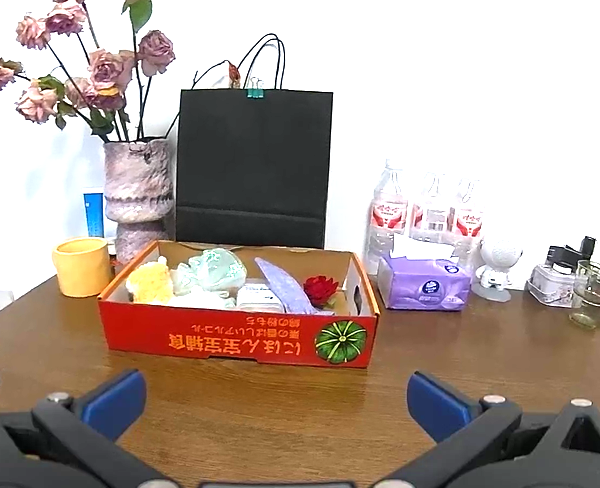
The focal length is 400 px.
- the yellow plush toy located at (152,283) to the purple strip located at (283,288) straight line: 0.173 m.
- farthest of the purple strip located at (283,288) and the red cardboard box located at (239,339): The purple strip.
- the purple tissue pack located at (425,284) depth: 0.603 m.
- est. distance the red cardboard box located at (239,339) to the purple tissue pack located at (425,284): 0.312 m.
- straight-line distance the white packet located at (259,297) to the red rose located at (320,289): 0.110 m.
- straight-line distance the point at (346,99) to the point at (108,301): 0.523 m.
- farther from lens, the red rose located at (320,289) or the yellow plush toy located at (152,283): The red rose.
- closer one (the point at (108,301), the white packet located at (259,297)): The point at (108,301).
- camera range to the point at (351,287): 0.612 m.
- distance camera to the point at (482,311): 0.628 m.
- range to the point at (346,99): 0.695 m.
